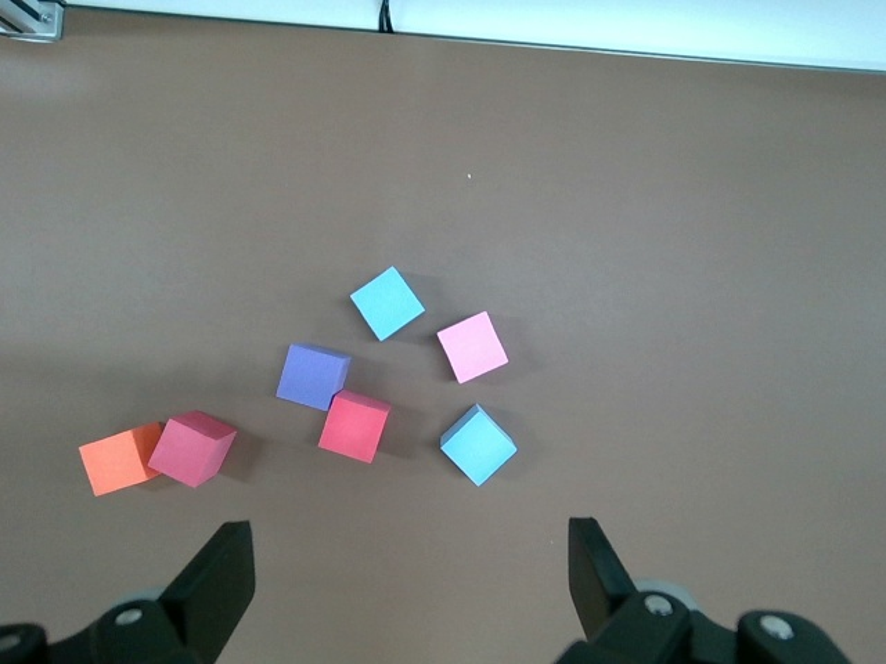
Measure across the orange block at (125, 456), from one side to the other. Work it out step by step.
Physical size ≈ 5.7 cm
Endpoints: (118, 435), (135, 483)
Apparent size = √((135 - 118)² + (483 - 435)²) = 51 px
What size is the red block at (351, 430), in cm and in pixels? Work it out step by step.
Physical size ≈ 6.6 cm
Endpoints: (344, 454), (363, 396)
Apparent size = √((363 - 344)² + (454 - 396)²) = 61 px
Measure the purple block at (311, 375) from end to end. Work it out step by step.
Physical size ≈ 6.7 cm
Endpoints: (284, 368), (343, 384)
Apparent size = √((343 - 284)² + (384 - 368)²) = 61 px
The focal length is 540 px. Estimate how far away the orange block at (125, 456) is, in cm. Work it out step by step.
Depth = focal length · physical size / apparent size = 540 · 5.7 / 51 = 60.4 cm
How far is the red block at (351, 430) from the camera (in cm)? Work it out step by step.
Depth = focal length · physical size / apparent size = 540 · 6.6 / 61 = 58.4 cm
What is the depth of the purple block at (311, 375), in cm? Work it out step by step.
Depth = focal length · physical size / apparent size = 540 · 6.7 / 61 = 59.3 cm
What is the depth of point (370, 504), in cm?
64.8
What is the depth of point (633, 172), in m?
0.63
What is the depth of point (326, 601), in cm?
65.0
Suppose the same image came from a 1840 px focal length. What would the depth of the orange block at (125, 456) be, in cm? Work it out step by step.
Depth = focal length · physical size / apparent size = 1840 · 5.7 / 51 = 205.6 cm
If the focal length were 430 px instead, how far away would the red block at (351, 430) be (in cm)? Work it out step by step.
Depth = focal length · physical size / apparent size = 430 · 6.6 / 61 = 46.5 cm
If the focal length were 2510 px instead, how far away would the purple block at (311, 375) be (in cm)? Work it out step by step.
Depth = focal length · physical size / apparent size = 2510 · 6.7 / 61 = 275.7 cm
